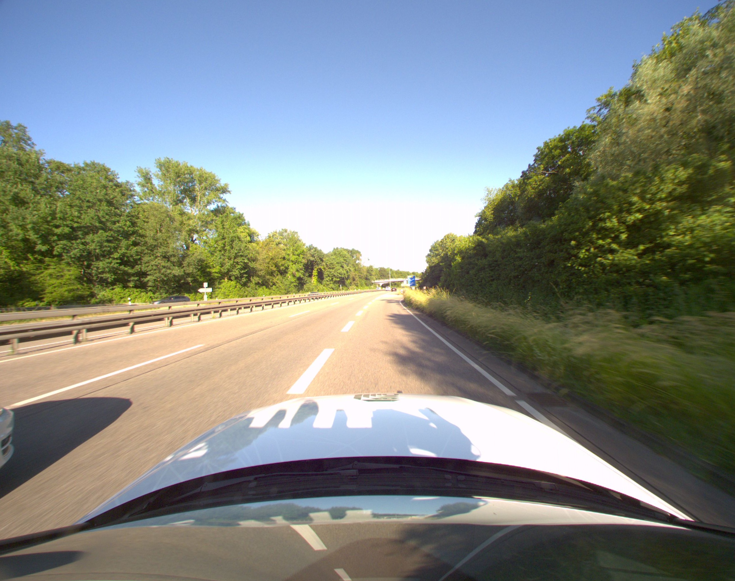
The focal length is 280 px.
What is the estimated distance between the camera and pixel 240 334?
31.2ft

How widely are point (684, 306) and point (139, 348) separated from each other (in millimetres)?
13492

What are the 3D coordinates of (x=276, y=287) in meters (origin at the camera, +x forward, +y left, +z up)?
(71.72, 24.95, 0.45)

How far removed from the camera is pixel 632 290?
773cm

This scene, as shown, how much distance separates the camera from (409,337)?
8.51m

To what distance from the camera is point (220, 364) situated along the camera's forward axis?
5.73 meters

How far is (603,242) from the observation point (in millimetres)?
8780

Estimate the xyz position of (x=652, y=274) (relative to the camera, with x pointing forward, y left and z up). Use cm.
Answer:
(761, -775, 39)

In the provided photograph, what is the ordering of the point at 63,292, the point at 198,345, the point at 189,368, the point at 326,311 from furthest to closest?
the point at 63,292 > the point at 326,311 > the point at 198,345 > the point at 189,368

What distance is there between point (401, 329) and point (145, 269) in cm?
4488

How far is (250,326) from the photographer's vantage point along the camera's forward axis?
1165 cm

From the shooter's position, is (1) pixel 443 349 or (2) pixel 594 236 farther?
(2) pixel 594 236

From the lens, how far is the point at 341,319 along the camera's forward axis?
1400cm

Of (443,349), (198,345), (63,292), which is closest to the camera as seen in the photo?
(443,349)

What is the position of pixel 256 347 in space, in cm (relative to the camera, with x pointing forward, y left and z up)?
(730, 308, -153)

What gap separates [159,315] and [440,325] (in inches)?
477

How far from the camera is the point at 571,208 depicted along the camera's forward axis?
33.7 ft

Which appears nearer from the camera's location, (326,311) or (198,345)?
(198,345)

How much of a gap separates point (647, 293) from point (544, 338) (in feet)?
17.5

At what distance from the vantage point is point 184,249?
44995 mm

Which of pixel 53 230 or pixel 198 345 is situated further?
pixel 53 230

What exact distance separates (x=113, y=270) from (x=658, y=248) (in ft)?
170

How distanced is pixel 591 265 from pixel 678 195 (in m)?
2.73
